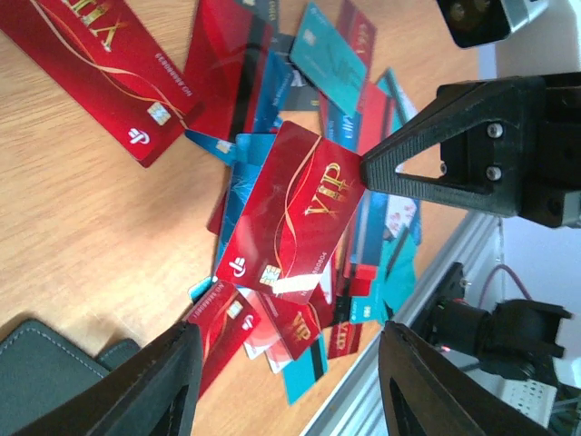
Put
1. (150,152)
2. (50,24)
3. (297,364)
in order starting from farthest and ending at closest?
1. (297,364)
2. (150,152)
3. (50,24)

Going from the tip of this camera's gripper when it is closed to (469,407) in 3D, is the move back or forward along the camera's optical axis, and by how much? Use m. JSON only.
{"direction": "back", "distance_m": 0.040}

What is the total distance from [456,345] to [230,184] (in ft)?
1.258

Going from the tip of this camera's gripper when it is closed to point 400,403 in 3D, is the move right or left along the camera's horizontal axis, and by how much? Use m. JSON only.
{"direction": "right", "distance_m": 0.026}

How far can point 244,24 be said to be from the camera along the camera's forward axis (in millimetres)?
227

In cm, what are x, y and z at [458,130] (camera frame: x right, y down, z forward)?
(8.1, -4.0, 16.6)

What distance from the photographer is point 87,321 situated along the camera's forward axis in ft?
0.600

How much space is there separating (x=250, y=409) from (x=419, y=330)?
0.278 metres

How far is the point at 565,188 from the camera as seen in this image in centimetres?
15.6

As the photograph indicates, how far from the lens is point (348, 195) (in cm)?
17.9

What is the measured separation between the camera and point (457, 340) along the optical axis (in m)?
0.448

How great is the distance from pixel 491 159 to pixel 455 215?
0.388 m

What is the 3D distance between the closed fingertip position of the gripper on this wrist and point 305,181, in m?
0.092

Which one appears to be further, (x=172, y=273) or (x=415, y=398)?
(x=172, y=273)

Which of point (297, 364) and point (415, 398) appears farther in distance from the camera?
point (297, 364)

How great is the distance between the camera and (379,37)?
0.338m

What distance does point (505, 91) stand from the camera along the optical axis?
160mm

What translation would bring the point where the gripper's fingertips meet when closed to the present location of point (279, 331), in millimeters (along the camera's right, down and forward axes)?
(-7, 57, 181)

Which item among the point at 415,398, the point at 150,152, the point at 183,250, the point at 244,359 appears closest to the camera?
the point at 415,398

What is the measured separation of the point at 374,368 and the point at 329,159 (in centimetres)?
31.7

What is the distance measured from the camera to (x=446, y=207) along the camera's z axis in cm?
49.9

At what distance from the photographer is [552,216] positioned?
0.529 feet

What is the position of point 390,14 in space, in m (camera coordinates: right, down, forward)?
(0.102, -0.199, 0.348)

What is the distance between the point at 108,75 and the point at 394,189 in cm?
15.3

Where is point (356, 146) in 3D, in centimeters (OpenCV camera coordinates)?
(6.3, -6.2, 32.4)

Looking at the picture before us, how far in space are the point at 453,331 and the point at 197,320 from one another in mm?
360

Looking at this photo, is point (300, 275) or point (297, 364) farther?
point (297, 364)
